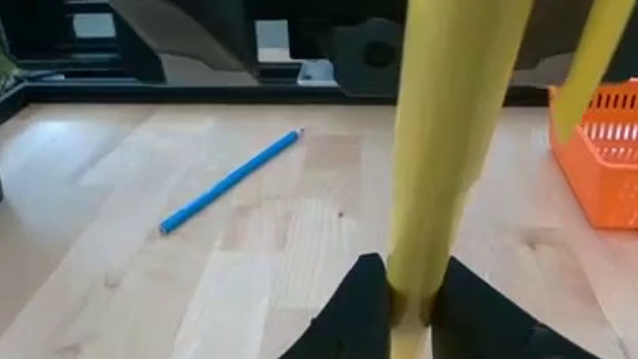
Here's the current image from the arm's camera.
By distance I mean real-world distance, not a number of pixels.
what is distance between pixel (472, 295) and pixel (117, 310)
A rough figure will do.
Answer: 27cm
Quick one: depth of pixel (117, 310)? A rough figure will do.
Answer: 31cm
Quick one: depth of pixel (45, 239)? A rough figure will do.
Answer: 37cm
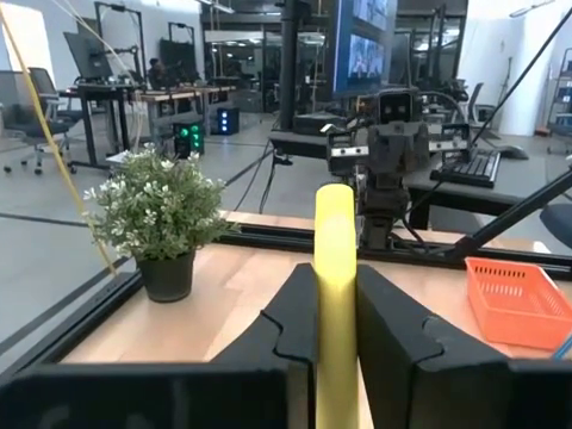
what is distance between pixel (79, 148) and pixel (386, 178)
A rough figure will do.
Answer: 469cm
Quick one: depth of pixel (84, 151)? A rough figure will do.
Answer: 446cm
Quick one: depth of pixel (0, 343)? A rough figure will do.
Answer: 175cm
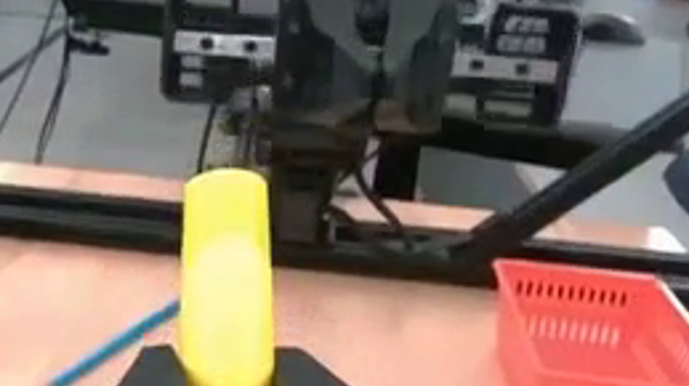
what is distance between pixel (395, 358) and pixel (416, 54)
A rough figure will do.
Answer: 28cm
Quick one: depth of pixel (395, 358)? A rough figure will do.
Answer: 61cm
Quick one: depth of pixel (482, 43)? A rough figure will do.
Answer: 42cm
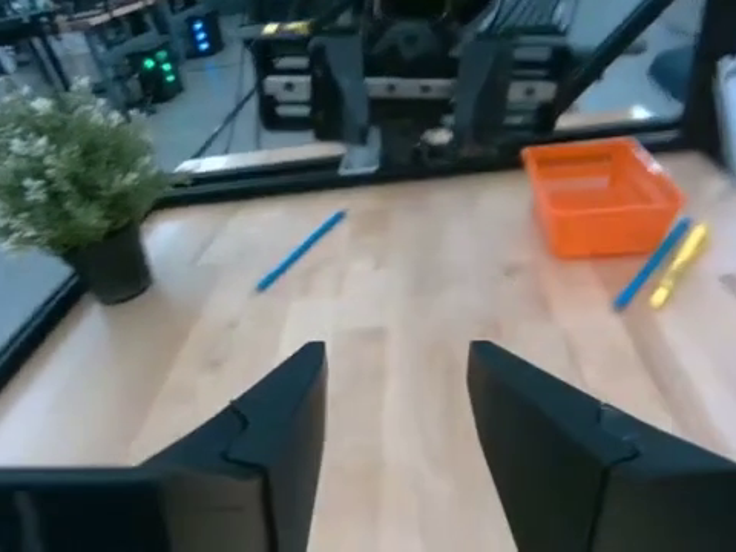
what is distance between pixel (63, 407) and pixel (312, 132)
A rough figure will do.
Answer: 31cm
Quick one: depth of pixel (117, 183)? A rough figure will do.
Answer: 43cm
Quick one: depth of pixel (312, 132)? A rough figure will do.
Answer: 31cm
